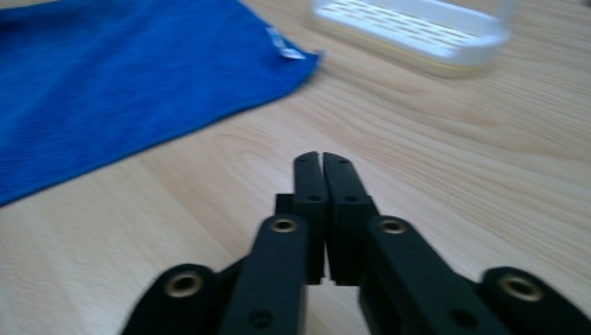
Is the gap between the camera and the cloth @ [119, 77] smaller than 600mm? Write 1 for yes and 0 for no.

1

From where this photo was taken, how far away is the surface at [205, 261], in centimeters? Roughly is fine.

about 14cm

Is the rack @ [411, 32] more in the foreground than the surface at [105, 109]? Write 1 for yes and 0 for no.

0

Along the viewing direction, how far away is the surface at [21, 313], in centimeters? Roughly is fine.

about 13cm

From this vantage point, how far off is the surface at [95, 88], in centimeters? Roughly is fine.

about 23cm

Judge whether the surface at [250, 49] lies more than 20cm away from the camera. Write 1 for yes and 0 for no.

1

